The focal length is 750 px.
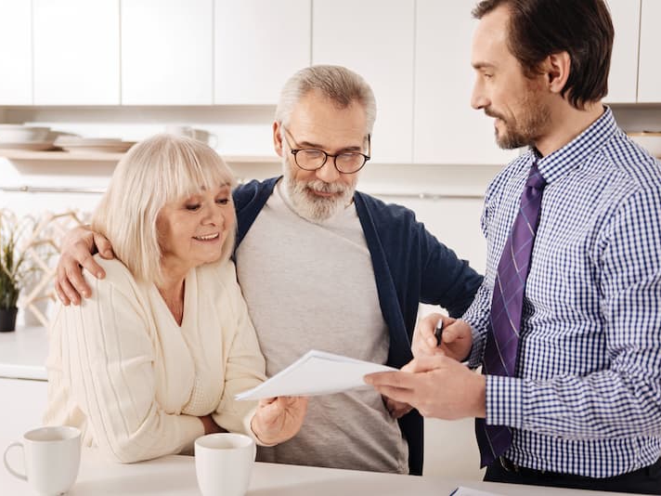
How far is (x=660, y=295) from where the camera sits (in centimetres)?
108

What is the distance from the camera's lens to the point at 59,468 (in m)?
1.13

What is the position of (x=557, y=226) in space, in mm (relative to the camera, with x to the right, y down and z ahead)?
(379, -36, 1243)

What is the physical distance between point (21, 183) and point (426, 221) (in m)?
1.73

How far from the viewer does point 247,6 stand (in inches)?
101

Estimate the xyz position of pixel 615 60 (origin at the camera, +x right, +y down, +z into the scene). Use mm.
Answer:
(875, -574, 2277)

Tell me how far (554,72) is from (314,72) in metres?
0.53

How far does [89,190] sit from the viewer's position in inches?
121

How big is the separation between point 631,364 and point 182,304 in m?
0.84

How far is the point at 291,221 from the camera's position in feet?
5.44

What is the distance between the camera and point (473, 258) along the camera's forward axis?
2708 mm

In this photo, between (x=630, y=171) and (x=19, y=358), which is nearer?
(x=630, y=171)

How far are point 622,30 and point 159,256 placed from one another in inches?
64.0

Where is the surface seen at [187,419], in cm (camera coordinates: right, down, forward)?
(-27, 32, 142)

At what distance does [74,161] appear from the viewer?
3.13 metres

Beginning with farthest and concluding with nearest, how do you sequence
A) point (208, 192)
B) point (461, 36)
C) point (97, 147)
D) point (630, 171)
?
1. point (97, 147)
2. point (461, 36)
3. point (208, 192)
4. point (630, 171)

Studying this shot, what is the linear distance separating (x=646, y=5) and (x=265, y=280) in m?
1.50

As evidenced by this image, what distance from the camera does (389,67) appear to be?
2467 millimetres

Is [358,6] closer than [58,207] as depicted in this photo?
Yes

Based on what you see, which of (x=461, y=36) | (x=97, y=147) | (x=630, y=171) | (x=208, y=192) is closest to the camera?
(x=630, y=171)

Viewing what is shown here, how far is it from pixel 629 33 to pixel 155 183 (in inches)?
62.5

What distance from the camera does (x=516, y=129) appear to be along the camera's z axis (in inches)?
50.5
